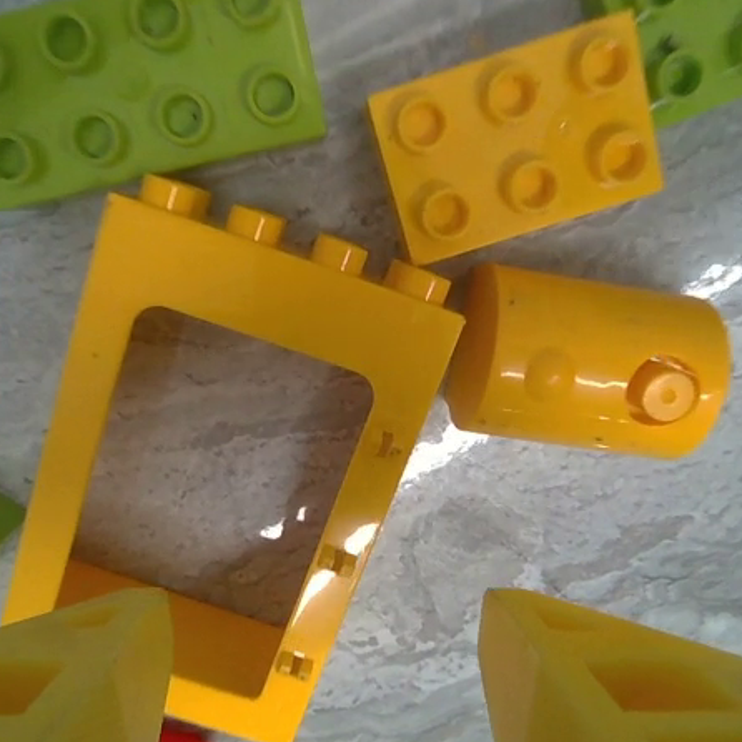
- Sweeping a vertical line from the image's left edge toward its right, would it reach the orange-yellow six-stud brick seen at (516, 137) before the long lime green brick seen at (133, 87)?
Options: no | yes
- no
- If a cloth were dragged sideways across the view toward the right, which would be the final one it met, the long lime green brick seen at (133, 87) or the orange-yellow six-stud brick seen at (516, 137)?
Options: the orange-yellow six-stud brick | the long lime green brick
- the orange-yellow six-stud brick
